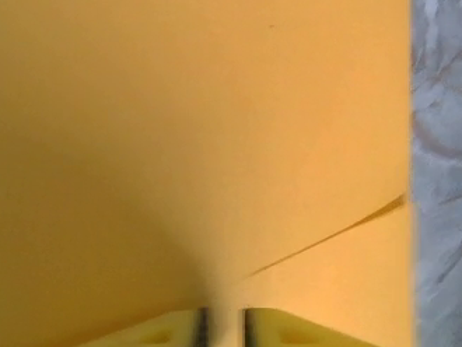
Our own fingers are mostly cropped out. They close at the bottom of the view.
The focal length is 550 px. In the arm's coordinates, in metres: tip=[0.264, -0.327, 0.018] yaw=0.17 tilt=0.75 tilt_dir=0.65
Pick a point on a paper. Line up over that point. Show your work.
Paper: pixel (154, 48)
Going straight down, the gripper lands at: (208, 330)
Offset right in the image ≈ -0.011 m
Offset up in the image ≈ 0.049 m
Image right, in the arm's axes = (cos(yaw), sin(yaw)) = (cos(0.17), sin(0.17)) = (0.986, 0.169)
Image up, in the arm's axes = (-sin(yaw), cos(yaw)) = (-0.169, 0.986)
Move = offset right * image right + offset up * image up = -0.011 * (0.986, 0.169) + 0.049 * (-0.169, 0.986) = (-0.019, 0.046) m
Goal = tip + move = (0.264, -0.327) + (-0.019, 0.046) = (0.245, -0.281) m
Length of the move = sqrt((-0.019)^2 + 0.046^2) = 0.050 m
Lined up before the move (within 0.02 m)? 0.050 >= 0.02, so no
